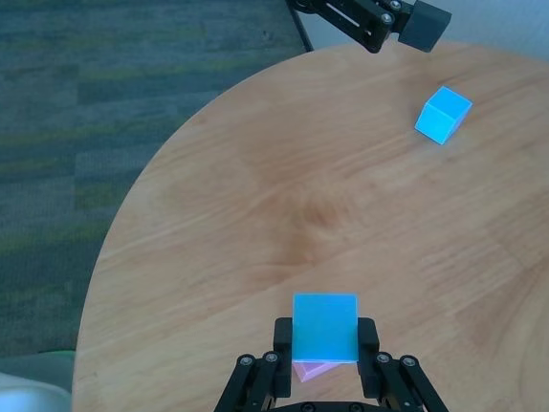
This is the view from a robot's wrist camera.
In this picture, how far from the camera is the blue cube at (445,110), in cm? approximately 31.6 cm
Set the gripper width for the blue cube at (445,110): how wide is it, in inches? approximately 1.3 in
